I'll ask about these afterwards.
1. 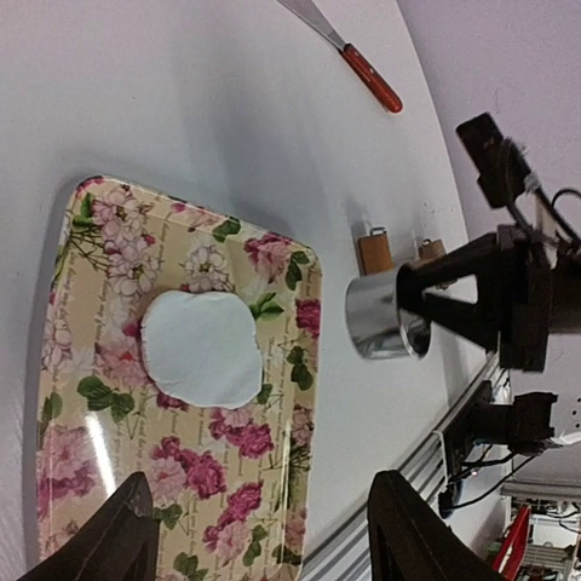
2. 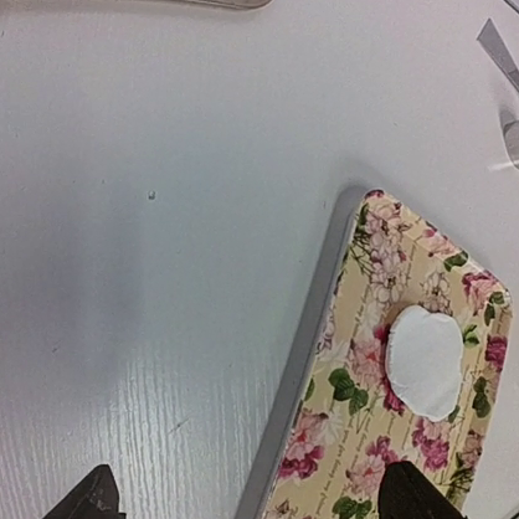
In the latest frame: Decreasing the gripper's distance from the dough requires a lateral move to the right.
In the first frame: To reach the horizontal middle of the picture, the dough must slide right.
